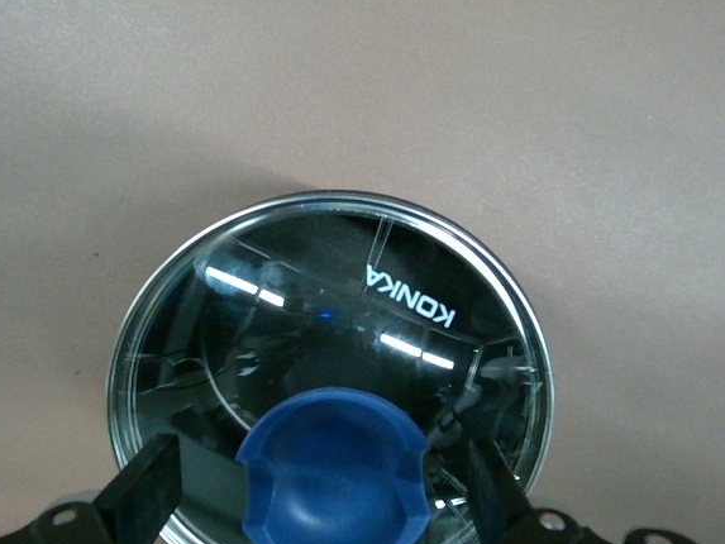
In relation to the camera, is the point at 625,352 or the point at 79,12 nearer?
the point at 79,12

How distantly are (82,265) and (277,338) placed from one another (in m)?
0.131

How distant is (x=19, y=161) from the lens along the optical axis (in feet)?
0.809

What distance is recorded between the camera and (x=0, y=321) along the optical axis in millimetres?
260

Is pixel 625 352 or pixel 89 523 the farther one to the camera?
pixel 625 352

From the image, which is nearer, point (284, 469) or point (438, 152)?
point (284, 469)

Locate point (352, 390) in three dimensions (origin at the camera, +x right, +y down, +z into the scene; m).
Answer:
(-0.003, 0.036, 0.150)

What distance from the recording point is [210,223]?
10.09 inches

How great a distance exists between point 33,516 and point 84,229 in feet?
0.573

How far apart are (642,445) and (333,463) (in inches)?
9.10

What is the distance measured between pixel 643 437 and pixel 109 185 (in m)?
0.333

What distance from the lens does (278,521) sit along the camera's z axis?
0.144 m

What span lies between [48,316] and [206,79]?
153 mm

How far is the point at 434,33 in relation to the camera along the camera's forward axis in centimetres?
24.6

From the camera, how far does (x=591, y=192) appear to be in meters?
0.264

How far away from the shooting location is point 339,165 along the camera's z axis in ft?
0.835

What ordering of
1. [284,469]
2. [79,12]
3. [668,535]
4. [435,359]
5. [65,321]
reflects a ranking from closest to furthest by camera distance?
[668,535], [284,469], [435,359], [79,12], [65,321]

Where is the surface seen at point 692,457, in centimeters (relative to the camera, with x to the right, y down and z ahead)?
(20.0, 11.2, 29.5)

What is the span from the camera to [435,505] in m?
0.182

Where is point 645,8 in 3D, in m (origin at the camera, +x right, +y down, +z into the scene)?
(0.142, -0.132, 0.249)

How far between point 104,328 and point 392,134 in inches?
7.34

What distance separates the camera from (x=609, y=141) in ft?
0.850

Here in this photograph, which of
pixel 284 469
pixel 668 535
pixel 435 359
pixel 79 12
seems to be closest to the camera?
pixel 668 535
